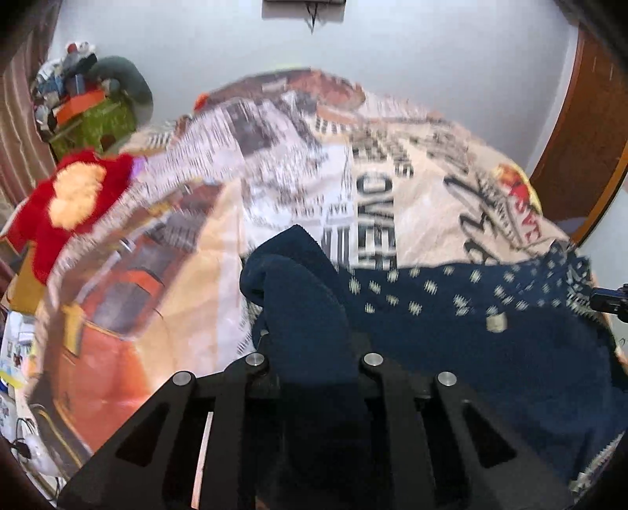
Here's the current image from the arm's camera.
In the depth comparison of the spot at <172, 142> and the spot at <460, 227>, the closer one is the spot at <460, 227>.
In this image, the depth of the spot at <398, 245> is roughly 25 cm.
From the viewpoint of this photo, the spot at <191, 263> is 22 cm away.
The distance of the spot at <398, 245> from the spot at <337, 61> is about 130 cm.
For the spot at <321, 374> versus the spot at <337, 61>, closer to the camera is the spot at <321, 374>.
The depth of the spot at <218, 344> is 19 cm.
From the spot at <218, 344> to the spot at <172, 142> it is 70 cm.
